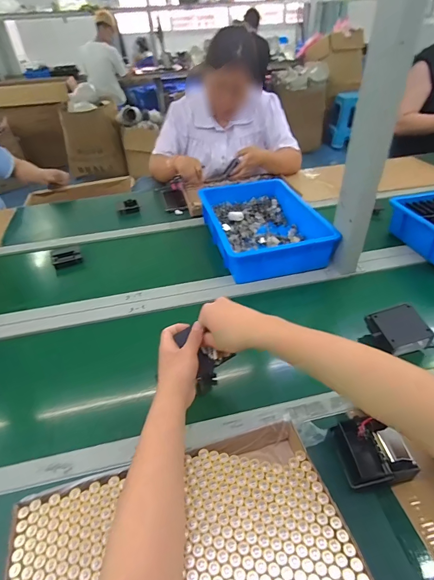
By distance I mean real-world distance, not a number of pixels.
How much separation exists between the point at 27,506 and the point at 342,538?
385 millimetres

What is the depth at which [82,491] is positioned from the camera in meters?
0.423

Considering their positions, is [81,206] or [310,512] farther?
[81,206]

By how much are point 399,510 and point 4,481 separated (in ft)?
2.239

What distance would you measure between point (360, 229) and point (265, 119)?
2.611ft

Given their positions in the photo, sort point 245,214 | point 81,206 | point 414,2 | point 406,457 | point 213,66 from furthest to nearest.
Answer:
1. point 81,206
2. point 213,66
3. point 245,214
4. point 414,2
5. point 406,457

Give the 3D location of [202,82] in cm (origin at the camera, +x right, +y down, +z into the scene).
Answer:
(-5.8, -78.5, 137.0)

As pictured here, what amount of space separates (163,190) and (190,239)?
0.352m

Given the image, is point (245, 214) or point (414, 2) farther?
point (245, 214)

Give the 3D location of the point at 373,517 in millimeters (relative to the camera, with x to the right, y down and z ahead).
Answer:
(207, 302, 435)

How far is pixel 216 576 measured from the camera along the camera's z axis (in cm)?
34.8

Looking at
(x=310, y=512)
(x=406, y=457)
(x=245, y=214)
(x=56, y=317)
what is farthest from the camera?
(x=245, y=214)

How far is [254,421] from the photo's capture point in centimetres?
53.7

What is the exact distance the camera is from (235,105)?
136.7 centimetres

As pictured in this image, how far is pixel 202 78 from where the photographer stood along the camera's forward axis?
4.458ft

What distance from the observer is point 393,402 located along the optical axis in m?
0.363

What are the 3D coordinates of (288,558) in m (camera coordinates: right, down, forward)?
(0.079, 0.297, 0.358)

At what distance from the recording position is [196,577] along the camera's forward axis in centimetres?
34.8

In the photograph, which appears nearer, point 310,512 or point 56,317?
point 310,512

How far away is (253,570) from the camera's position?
35.1 cm

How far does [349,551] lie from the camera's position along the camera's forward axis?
362mm

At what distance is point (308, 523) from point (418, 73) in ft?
6.665

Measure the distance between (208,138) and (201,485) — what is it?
4.328 feet
